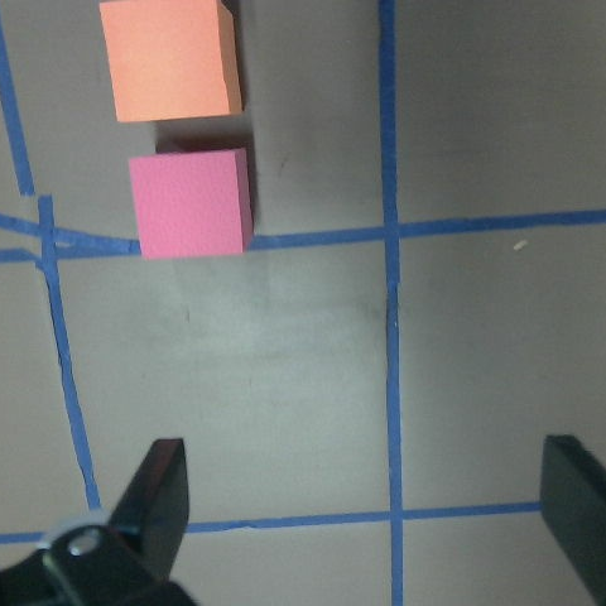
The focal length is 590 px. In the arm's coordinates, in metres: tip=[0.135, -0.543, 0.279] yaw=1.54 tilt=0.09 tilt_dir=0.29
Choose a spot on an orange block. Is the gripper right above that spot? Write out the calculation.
Orange block: pixel (169, 47)
Spot straight below the gripper: (336, 248)
Gap right in the picture ≈ -0.089 m
Gap up in the picture ≈ 0.123 m
Picture right, in the arm's axes = (cos(yaw), sin(yaw)) = (cos(1.54), sin(1.54)) = (0.031, 1.000)
Picture up, in the arm's axes = (-sin(yaw), cos(yaw)) = (-1.000, 0.031)
Move = gap right × picture right + gap up × picture up = -0.089 × (0.031, 1.000) + 0.123 × (-1.000, 0.031) = (-0.126, -0.085) m
New position = tip + move = (0.135, -0.543) + (-0.126, -0.085) = (0.009, -0.628) m
Distance to move = √((-0.126)² + (-0.085)²) = 0.152 m
Lined up (within 0.02 m)? 0.152 ≥ 0.02, so no
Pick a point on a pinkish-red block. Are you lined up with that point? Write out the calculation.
Pinkish-red block: pixel (192, 196)
Spot straight below the gripper: (336, 248)
Gap right in the picture ≈ -0.083 m
Gap up in the picture ≈ 0.043 m
Picture right, in the arm's axes = (cos(yaw), sin(yaw)) = (cos(1.54), sin(1.54)) = (0.031, 1.000)
Picture up, in the arm's axes = (-sin(yaw), cos(yaw)) = (-1.000, 0.031)
Move = gap right × picture right + gap up × picture up = -0.083 × (0.031, 1.000) + 0.043 × (-1.000, 0.031) = (-0.046, -0.082) m
New position = tip + move = (0.135, -0.543) + (-0.046, -0.082) = (0.089, -0.625) m
Distance to move = √((-0.046)² + (-0.082)²) = 0.094 m
Lined up (within 0.02 m)? 0.094 ≥ 0.02, so no
